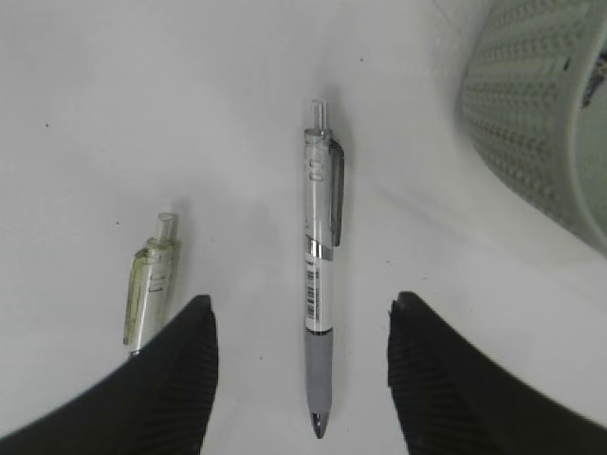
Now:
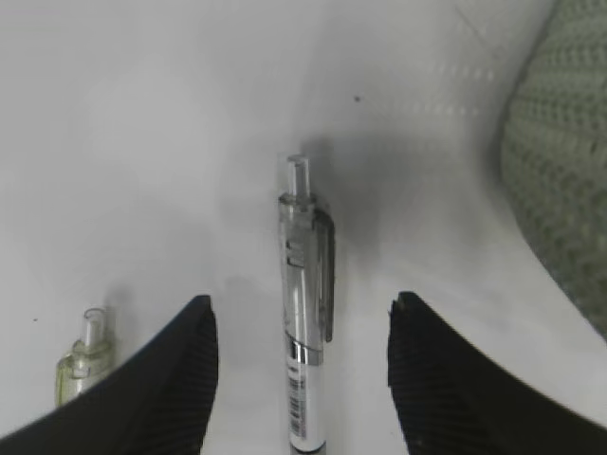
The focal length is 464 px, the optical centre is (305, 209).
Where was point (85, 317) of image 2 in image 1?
[159, 217]
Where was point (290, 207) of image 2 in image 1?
[313, 136]
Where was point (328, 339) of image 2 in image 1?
[337, 244]
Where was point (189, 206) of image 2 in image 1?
[238, 136]
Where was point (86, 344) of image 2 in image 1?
[158, 239]
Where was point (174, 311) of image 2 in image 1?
[222, 219]
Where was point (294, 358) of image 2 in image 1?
[311, 254]
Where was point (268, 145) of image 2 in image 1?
[298, 92]
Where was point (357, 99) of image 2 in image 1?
[361, 59]
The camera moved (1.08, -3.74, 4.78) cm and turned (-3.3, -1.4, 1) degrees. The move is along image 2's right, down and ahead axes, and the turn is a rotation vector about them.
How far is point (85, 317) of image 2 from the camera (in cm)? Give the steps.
In image 1: (159, 217)
Lens distortion: small
Without the rotation = (159, 217) rotated by (3.3, 1.4, -1) degrees = (171, 193)
Shift in y = 193 - 317 = -124 px
Pixels from centre = 193 - 209 = -16 px
Depth = (focal length · move down - pixels from centre · move ahead) / shift = (464 · (-3.74) - (-16) · 4.78) / (-124) = (-1735.36 - (-76.48)) / (-124) = -1658.88 / (-124) = 13.4 cm
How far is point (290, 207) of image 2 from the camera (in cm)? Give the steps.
In image 1: (313, 136)
Lens distortion: small
Without the rotation = (313, 136) rotated by (3.3, 1.4, -1) degrees = (323, 108)
Shift in y = 108 - 207 = -99 px
Pixels from centre = 108 - 209 = -101 px
Depth = (focal length · move down - pixels from centre · move ahead) / shift = (464 · (-3.74) - (-101) · 4.78) / (-99) = (-1735.36 - (-482.78)) / (-99) = -1252.58 / (-99) = 12.7 cm
